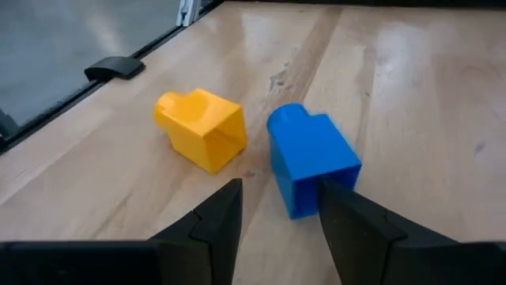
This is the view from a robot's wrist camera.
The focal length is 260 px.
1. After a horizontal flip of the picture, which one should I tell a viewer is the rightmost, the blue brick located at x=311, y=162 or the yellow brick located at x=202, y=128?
The yellow brick
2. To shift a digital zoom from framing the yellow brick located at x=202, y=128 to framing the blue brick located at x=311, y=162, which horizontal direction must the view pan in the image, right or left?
Right
